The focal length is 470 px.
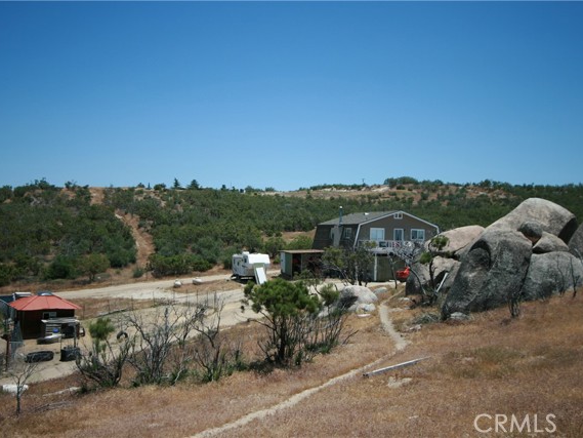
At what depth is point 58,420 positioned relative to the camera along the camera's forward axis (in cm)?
1361

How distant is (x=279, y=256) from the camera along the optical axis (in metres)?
61.3

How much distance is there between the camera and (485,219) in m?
69.3

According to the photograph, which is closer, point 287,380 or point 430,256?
point 287,380

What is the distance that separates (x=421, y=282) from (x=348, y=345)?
32.4 ft

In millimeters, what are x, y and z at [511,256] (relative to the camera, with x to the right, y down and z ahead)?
(9846, 1699, 21188)

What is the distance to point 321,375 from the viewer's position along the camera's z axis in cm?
1656

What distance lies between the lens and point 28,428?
42.9 ft

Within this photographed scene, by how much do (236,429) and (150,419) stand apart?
3.09m

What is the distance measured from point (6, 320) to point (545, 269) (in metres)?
30.9

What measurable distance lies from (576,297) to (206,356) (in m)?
15.3

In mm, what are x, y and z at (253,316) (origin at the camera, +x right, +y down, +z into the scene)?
(-2629, 6755, 32802)

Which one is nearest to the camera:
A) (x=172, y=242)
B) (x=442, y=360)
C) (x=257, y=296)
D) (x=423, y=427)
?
(x=423, y=427)

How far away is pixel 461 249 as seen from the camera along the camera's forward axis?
31631 millimetres

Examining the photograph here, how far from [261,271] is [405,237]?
1466 centimetres

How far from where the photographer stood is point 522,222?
28154mm

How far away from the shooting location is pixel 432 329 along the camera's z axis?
20926 mm

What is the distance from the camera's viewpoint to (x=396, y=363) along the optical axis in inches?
621

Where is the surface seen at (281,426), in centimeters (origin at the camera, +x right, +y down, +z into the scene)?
(-23, 457, 1045)

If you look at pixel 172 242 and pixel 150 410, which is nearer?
pixel 150 410

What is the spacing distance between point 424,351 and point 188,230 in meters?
54.0

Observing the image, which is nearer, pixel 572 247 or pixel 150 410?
pixel 150 410

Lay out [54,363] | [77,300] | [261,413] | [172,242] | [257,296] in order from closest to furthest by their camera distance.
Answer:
[261,413] → [257,296] → [54,363] → [77,300] → [172,242]
